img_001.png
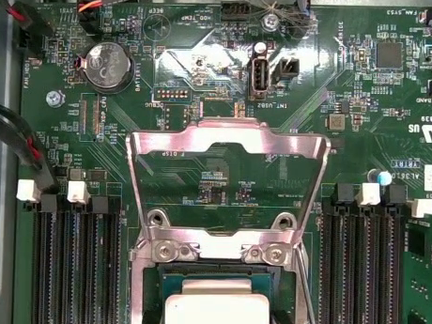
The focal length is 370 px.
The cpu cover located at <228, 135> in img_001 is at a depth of 109 mm.
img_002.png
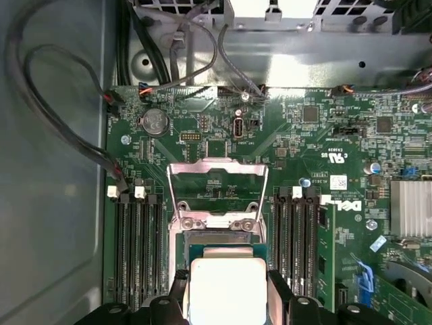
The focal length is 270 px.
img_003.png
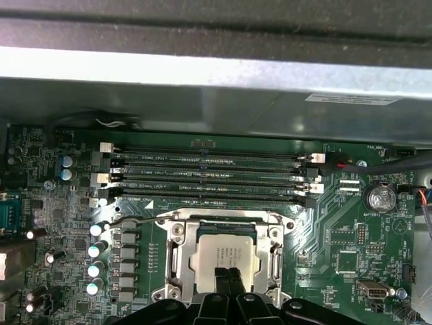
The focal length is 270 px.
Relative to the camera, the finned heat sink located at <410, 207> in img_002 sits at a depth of 196 mm.
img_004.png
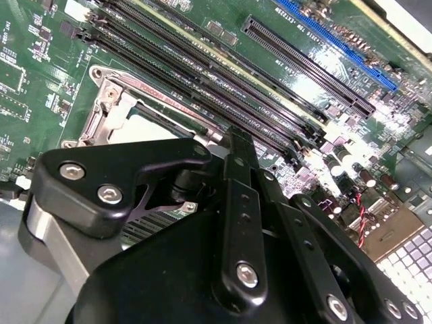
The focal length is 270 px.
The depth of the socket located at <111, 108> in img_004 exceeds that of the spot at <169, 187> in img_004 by 48 mm.
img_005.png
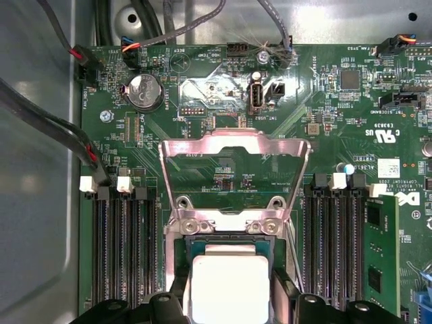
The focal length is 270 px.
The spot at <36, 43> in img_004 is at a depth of 147 mm.
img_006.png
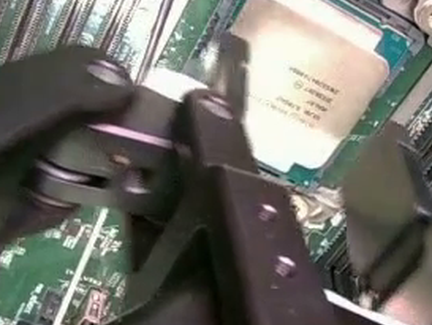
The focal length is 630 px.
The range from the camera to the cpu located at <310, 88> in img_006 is 165 mm.
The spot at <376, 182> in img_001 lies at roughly 162 mm from the camera.
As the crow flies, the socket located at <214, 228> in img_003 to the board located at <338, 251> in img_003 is 94 mm.
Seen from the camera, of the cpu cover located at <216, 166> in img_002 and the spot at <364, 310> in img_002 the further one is the cpu cover located at <216, 166> in img_002.
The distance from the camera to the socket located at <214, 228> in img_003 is 190 mm.
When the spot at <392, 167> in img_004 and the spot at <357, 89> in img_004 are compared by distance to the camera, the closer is the spot at <357, 89> in img_004.
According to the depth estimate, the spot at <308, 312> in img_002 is 94 mm from the camera.
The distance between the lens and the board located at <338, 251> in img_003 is 198 mm.
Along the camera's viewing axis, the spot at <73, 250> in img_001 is 157 mm out.
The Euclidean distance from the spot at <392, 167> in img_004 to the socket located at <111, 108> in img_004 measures 189 mm.
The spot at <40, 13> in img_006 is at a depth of 163 mm.
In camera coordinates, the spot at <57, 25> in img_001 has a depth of 164 mm.
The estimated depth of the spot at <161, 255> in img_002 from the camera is 209 mm.
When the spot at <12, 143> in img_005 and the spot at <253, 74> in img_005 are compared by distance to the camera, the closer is the spot at <12, 143> in img_005.
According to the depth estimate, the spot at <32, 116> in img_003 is 165 mm from the camera.
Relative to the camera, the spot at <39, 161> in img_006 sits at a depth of 101 mm.
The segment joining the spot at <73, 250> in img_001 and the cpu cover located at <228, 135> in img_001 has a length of 93 mm.
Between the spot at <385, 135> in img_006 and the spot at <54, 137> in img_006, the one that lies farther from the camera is the spot at <385, 135> in img_006.
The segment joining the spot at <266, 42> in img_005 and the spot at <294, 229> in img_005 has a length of 119 mm.
